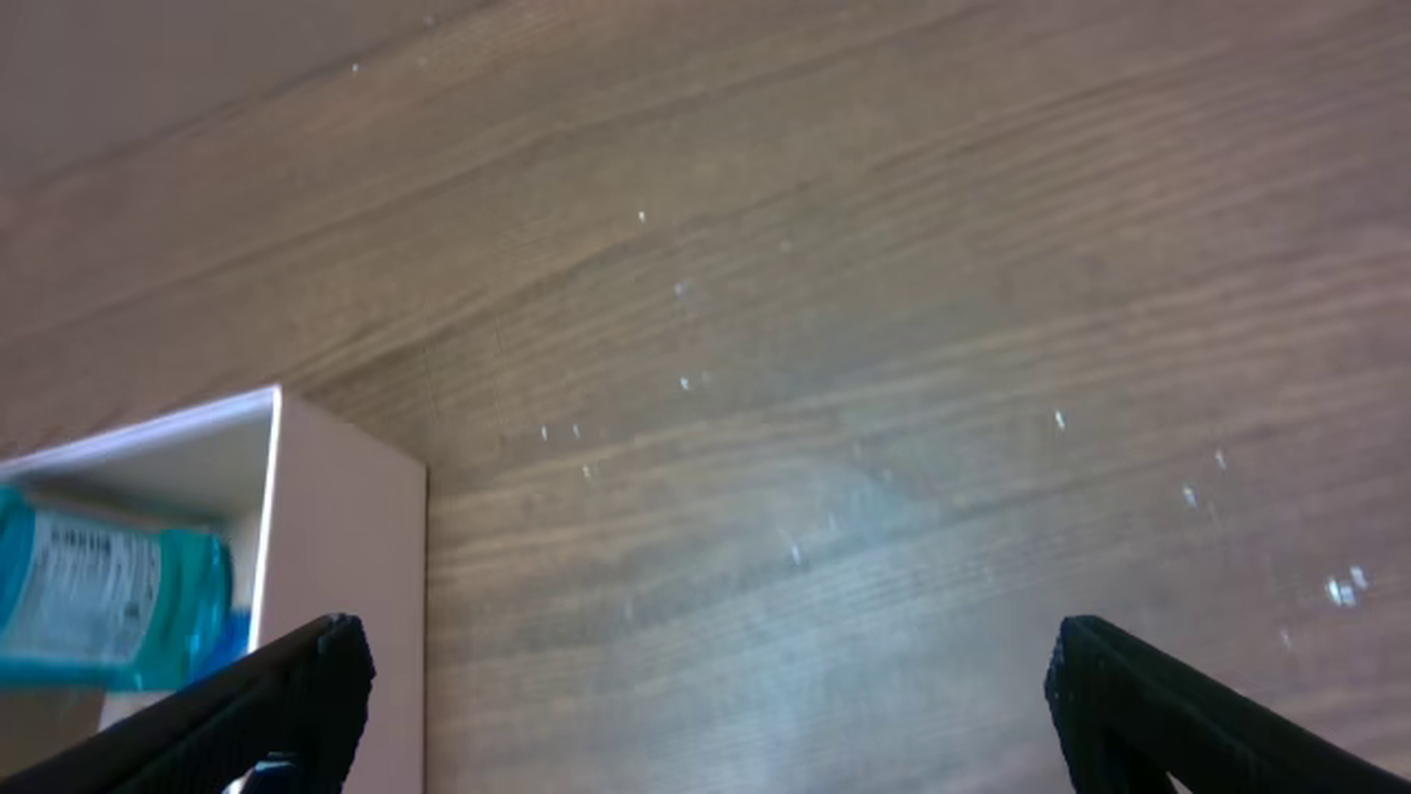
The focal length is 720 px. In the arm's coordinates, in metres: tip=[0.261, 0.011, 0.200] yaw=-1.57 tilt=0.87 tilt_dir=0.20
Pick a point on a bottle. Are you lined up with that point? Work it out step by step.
Bottle: at (115, 592)
Where the gripper would land if lowered vertically: (823, 691)
Offset right in the picture ≈ -0.303 m
Offset up in the picture ≈ 0.038 m
Picture right, in the arm's axes = (cos(yaw), sin(yaw)) = (cos(-1.57), sin(-1.57)) = (0.001, -1.000)
Picture up, in the arm's axes = (-sin(yaw), cos(yaw)) = (1.000, 0.001)
Move = offset right × picture right + offset up × picture up = -0.303 × (0.001, -1.000) + 0.038 × (1.000, 0.001) = (0.038, 0.303) m
Goal = tip + move = (0.261, 0.011) + (0.038, 0.303) = (0.299, 0.314) m
Length of the move = √(0.038² + 0.303²) = 0.305 m
Lined up (within 0.02 m)? 0.305 ≥ 0.02, so no
